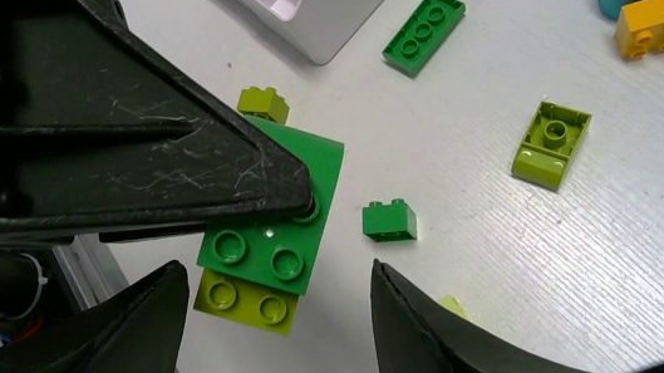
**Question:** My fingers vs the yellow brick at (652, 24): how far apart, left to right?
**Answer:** right 21.9cm

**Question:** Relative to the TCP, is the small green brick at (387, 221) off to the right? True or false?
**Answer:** true

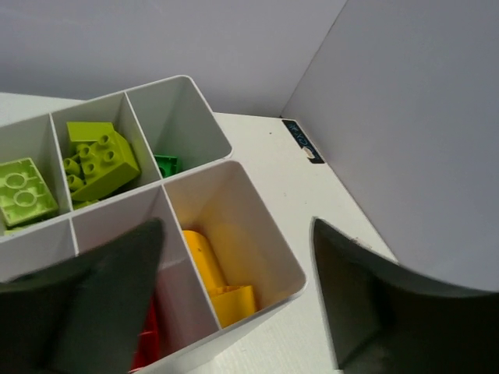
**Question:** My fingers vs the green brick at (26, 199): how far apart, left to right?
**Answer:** left 15.7cm

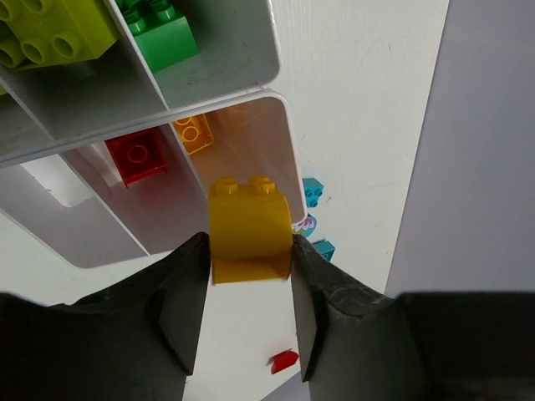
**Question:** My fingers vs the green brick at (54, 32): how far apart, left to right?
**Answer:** left 7.2cm

